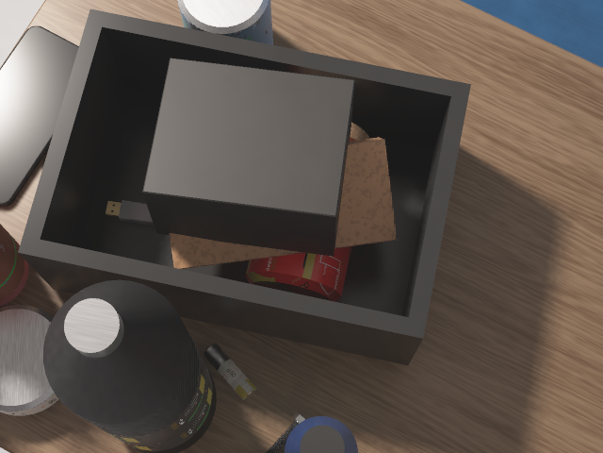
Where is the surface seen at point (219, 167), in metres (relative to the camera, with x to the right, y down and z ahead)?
(-0.058, -0.041, 0.779)

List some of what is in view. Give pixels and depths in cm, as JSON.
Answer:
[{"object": "battery", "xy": [229, 371], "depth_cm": 89.3}, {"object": "bottle", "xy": [130, 367], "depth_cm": 63.5}]

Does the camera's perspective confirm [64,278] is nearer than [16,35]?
Yes

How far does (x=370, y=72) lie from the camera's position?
851 millimetres

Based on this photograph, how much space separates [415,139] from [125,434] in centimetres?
36.7

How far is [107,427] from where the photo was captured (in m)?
0.696

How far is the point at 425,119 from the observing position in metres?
0.898

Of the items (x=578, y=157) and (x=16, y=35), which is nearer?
(x=578, y=157)

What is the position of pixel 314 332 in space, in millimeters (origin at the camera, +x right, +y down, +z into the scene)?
(10, 82, 860)

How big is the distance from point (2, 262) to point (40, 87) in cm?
18.6

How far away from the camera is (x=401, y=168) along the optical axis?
37.51 inches

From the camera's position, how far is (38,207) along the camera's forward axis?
0.821 metres

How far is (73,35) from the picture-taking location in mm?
991

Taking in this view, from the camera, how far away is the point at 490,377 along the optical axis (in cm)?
90.6

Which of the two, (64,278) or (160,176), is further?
(64,278)

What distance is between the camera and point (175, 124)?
0.792 meters

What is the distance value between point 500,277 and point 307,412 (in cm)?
19.6

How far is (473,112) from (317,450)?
36.3 cm
